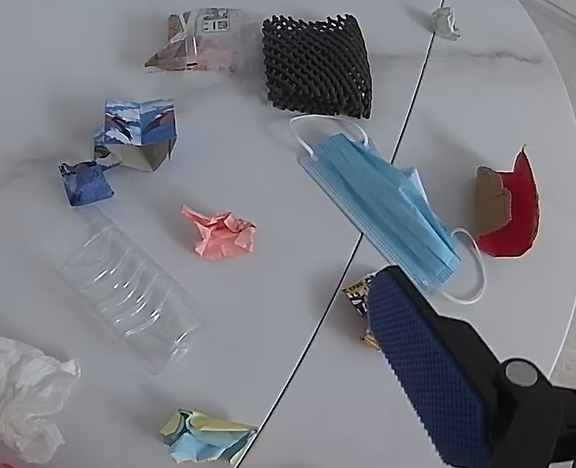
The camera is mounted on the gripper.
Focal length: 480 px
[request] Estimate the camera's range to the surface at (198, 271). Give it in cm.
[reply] 37.7
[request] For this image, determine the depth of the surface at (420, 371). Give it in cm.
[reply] 9.9
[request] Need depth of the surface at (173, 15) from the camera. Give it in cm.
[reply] 47.9
